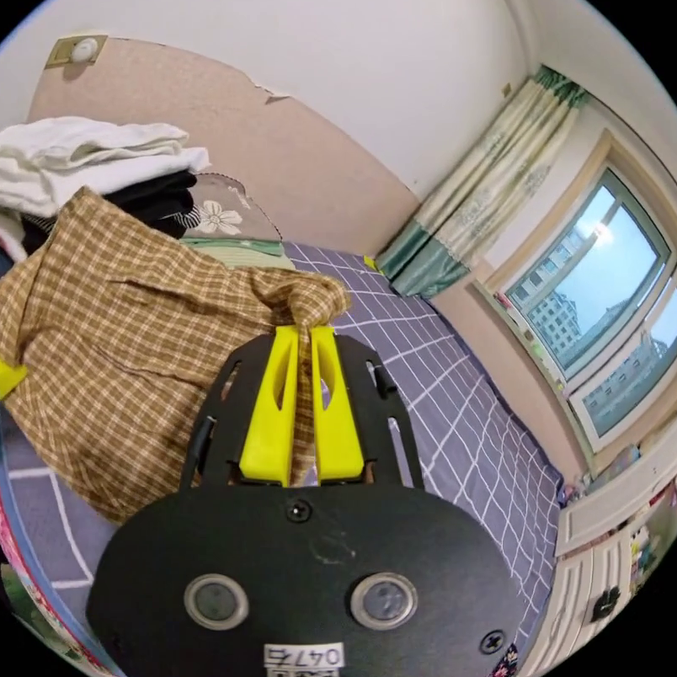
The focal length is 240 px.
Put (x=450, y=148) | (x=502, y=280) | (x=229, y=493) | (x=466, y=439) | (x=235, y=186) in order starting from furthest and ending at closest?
1. (x=502, y=280)
2. (x=450, y=148)
3. (x=466, y=439)
4. (x=235, y=186)
5. (x=229, y=493)

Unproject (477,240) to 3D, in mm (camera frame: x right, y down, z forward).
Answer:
(1009, -686, 1459)

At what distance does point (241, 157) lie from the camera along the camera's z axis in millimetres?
683

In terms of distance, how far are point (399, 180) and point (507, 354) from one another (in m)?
1.404

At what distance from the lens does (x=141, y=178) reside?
167mm

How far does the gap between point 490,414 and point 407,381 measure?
819 millimetres

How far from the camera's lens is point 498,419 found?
1.348m

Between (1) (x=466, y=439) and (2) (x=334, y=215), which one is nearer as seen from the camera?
(1) (x=466, y=439)

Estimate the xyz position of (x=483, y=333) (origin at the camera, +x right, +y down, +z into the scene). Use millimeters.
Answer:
(1085, -33, 1589)

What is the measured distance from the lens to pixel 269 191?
0.885 metres

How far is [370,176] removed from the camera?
1111mm

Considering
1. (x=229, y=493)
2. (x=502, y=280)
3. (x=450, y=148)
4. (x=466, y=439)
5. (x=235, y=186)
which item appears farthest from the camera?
(x=502, y=280)

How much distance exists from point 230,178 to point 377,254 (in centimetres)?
127.5

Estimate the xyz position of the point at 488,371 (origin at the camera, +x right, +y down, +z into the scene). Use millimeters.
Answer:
(1140, 255, 1592)

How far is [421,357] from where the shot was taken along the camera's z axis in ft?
3.958

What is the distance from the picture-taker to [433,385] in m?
1.098

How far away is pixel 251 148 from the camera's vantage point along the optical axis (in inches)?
26.48

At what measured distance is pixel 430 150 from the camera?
3.715ft

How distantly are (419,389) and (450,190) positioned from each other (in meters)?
1.317

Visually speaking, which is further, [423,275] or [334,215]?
[423,275]

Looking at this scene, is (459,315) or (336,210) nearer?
(336,210)

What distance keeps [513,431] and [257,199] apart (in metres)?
2.102

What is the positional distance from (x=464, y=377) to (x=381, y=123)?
150.8cm
